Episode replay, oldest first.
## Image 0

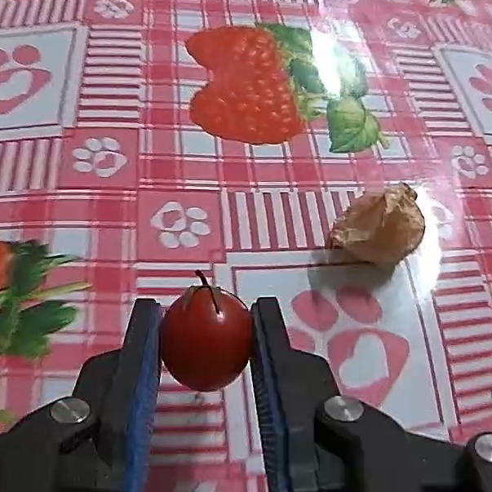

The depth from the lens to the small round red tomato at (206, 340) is 10.7 centimetres.
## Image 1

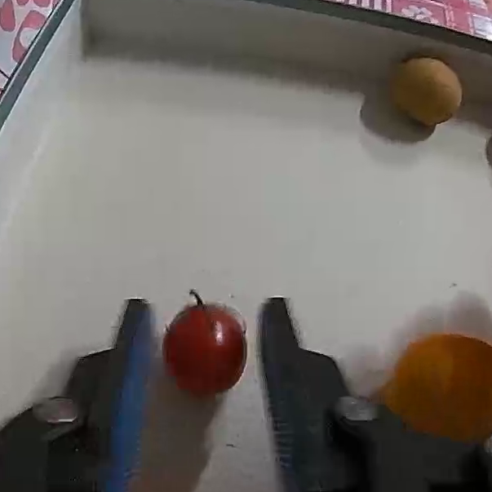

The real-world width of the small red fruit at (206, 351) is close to 2.3 centimetres.
